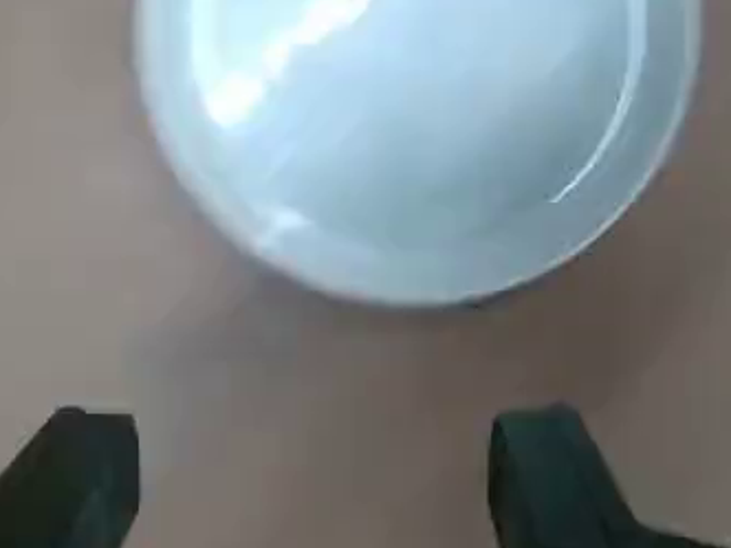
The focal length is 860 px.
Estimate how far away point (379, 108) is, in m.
0.302
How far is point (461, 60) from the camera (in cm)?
30.1
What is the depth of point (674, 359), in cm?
31.6
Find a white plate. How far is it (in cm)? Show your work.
Position in the image: (419, 18)
Edges: (135, 23), (699, 23)
Size in pixels = 699 - 135 = 564 px
Actual size ~ 19.2 cm
Distance from the camera = focal length * actual size / size in pixels = 860 * 19.2 / 564 = 29.3 cm
